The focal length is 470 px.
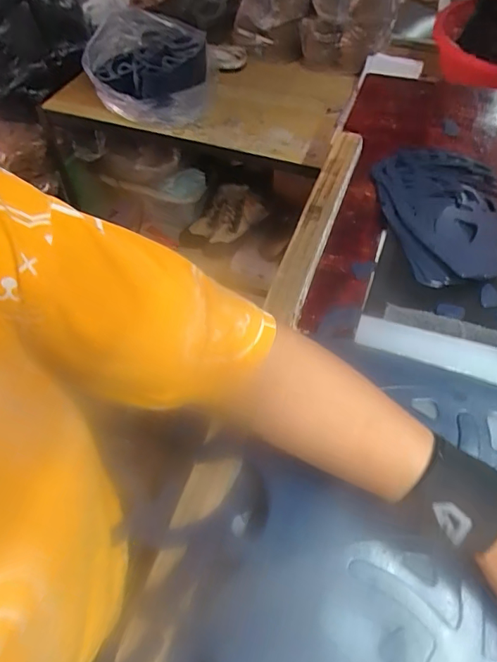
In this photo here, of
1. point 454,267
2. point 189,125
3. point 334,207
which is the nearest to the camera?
point 454,267

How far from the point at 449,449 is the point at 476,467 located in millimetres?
18

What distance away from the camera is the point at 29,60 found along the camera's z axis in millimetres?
1199

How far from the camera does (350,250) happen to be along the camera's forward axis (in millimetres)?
554

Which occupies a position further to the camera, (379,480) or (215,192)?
(215,192)

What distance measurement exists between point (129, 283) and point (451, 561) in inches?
10.77

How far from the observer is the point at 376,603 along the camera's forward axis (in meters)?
0.299

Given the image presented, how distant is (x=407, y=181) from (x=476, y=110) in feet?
0.784

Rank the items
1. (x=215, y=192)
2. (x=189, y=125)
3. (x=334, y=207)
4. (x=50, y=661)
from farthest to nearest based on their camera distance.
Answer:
(x=215, y=192), (x=189, y=125), (x=334, y=207), (x=50, y=661)

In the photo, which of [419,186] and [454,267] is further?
[419,186]

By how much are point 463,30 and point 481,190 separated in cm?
98.0

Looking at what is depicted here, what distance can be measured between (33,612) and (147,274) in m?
0.176

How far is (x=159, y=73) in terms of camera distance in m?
1.045

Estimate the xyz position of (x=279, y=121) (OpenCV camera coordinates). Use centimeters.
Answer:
(7.2, -49.4, 110.2)

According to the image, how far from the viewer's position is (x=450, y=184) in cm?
58.9

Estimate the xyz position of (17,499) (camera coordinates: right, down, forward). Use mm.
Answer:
(-106, 78, 216)

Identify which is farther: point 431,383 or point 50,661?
point 431,383

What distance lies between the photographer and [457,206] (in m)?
0.566

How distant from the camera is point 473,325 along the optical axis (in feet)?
1.560

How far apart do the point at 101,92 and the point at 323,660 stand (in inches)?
46.67

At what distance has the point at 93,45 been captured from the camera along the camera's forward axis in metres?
1.109

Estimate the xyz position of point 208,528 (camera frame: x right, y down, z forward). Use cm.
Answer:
(-3.0, 15.1, 35.7)

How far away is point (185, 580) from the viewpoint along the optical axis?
1.105 ft
